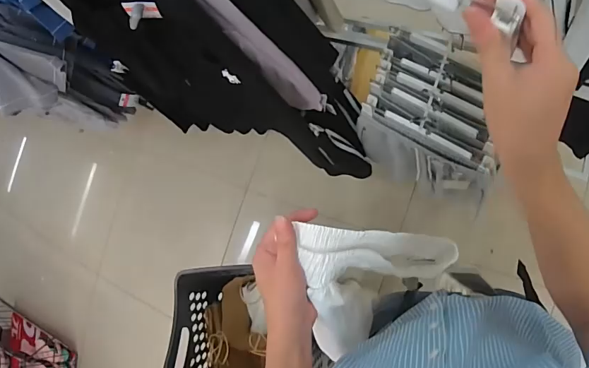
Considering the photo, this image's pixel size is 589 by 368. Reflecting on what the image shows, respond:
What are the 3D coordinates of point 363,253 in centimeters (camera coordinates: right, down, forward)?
(7.8, 8.0, 49.1)

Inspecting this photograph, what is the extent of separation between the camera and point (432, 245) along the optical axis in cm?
56.6

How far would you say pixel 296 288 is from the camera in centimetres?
43.0

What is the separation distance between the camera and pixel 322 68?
0.815 m

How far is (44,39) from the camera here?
105.1 cm

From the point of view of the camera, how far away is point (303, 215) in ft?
1.499

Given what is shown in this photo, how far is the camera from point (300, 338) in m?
0.435

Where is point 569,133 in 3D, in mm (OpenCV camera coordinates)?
(616, -119, 837)

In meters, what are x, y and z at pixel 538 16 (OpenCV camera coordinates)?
(0.160, -0.115, 0.243)

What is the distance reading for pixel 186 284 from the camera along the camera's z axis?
1.164m

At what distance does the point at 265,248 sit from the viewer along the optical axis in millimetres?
443

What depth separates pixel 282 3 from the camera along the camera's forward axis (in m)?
0.633
